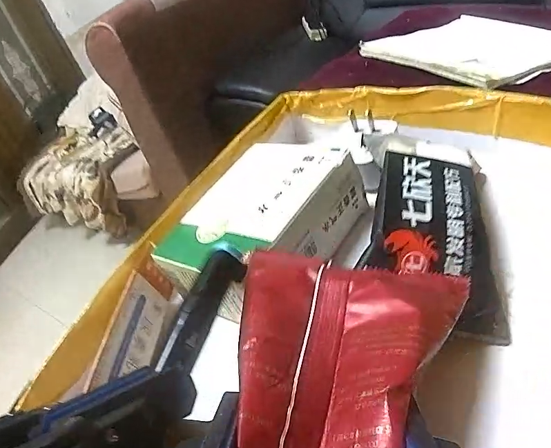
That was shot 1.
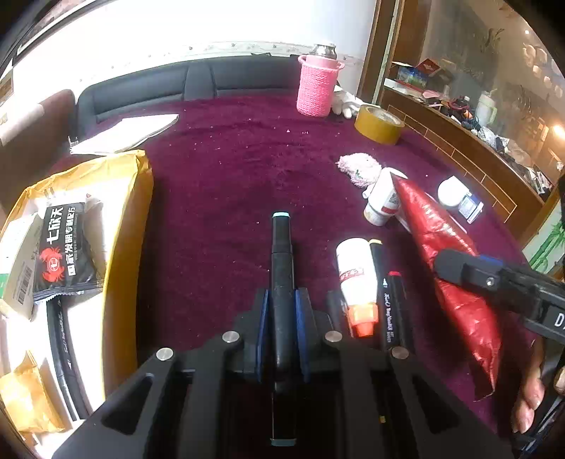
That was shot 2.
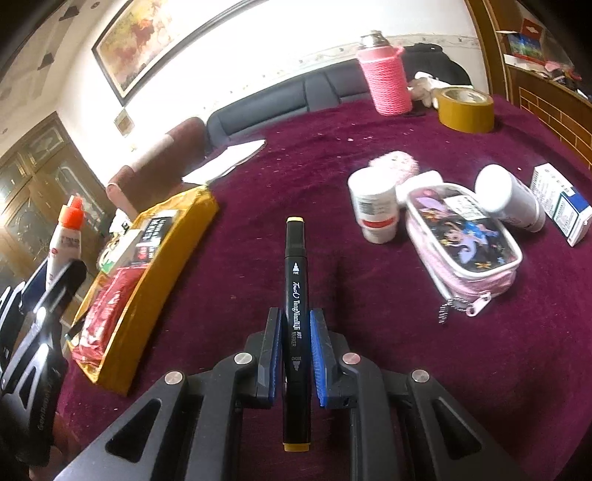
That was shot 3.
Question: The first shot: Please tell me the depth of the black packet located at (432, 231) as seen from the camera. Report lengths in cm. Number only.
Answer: 17.1

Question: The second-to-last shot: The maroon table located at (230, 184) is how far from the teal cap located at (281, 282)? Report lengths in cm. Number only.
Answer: 15.0

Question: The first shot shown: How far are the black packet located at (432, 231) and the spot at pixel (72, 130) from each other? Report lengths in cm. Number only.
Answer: 260.3

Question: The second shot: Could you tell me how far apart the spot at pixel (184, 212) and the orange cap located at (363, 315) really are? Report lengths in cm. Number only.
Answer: 17.8

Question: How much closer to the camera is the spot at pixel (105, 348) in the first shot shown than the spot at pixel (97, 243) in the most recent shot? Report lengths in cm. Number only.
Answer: 208.4

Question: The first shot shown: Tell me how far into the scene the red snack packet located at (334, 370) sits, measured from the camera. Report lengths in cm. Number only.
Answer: 11.8

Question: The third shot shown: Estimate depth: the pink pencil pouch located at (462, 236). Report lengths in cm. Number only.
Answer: 11.3

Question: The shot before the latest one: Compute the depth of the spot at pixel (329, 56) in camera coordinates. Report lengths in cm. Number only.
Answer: 33.0

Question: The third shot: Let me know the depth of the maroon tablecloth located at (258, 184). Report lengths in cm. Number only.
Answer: 34.4

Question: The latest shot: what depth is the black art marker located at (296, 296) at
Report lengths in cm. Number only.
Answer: 12.5

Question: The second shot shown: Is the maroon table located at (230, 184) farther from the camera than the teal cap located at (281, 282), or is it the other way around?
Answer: maroon table

